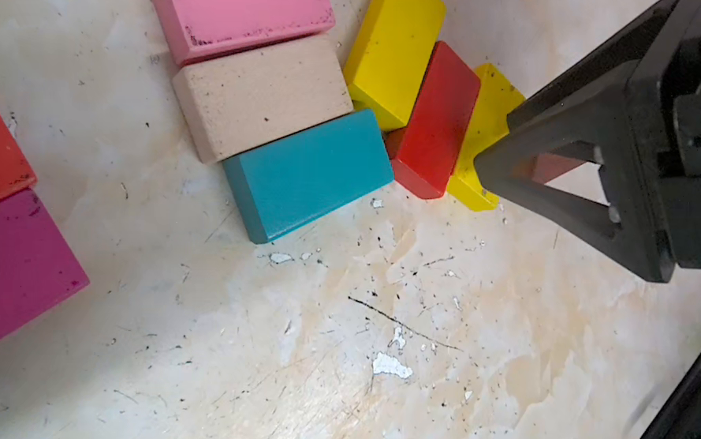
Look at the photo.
> Need the closer of point <435, 3> and point <57, 215> to the camera.
[A] point <57, 215> [B] point <435, 3>
[A] point <57, 215>
> Camera-to-point <147, 98> range?
[A] 17.5 cm [B] 4.2 cm [C] 2.0 cm [D] 8.5 cm
[A] 17.5 cm
> Give me the range from the camera to point <62, 102>.
[A] 2.2 cm [B] 8.3 cm [C] 4.3 cm [D] 16.1 cm
[D] 16.1 cm
> Give me the range from the camera to point <137, 381>.
[A] 11.1 cm [B] 16.8 cm
[B] 16.8 cm
> Find the distance between point <84, 24> and the camera.
[A] 7.7 cm [B] 16.5 cm
[B] 16.5 cm
